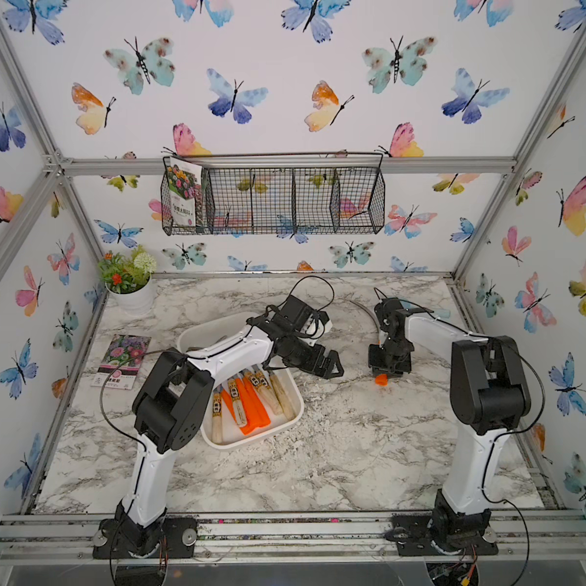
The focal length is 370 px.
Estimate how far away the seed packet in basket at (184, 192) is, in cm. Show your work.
Endpoints: (184, 159), (184, 225)
Real size ≈ 15.9 cm
Size in the image = 225 - 159 = 66 px
Depth = focal length × real size / size in the image = 370 × 15.9 / 66 = 89.1 cm
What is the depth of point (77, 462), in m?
0.854
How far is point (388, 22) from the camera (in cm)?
74.6
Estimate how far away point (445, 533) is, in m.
0.668
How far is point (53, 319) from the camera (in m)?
1.010
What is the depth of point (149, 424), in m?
0.540
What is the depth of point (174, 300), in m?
1.167
